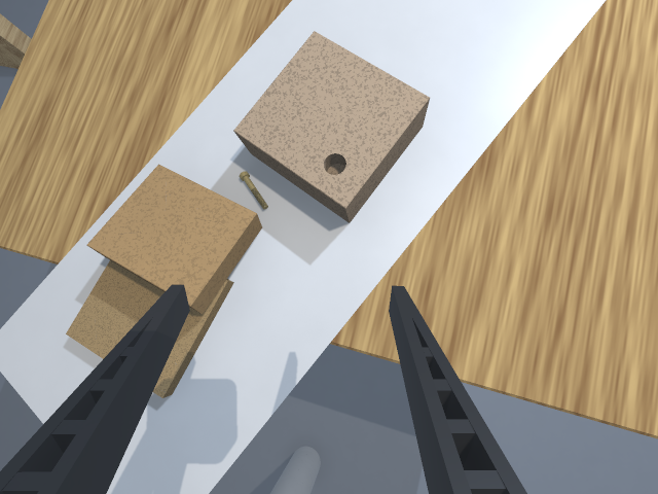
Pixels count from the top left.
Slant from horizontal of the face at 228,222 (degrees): 14
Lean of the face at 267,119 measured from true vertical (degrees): 90
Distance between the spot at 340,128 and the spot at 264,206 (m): 0.085
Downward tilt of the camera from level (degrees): 77
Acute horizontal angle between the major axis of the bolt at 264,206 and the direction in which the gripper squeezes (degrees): 55
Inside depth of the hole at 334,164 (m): 0.017
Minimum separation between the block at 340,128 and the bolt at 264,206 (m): 0.014
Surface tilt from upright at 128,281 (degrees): 90
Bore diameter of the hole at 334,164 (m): 0.016
